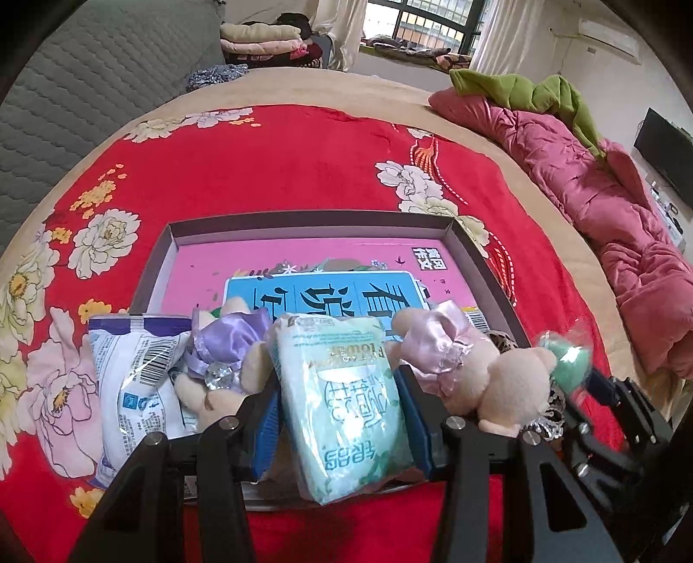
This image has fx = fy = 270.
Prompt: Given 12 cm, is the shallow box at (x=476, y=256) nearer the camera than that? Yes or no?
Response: No

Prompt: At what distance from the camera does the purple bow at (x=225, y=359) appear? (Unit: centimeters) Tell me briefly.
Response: Roughly 12.1 cm.

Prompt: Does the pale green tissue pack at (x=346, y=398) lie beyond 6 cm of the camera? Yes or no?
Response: Yes

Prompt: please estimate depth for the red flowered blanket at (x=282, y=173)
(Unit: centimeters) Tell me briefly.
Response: Close to 31.0 cm.

